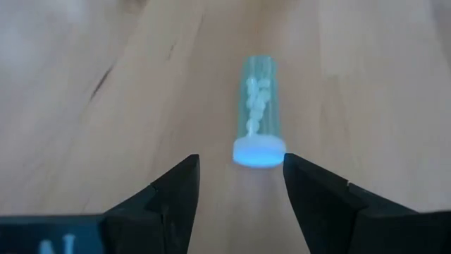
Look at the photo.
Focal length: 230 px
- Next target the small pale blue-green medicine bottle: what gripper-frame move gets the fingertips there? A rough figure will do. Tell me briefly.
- The move is 1 centimetre right, 1 centimetre up and 0 centimetres forward.
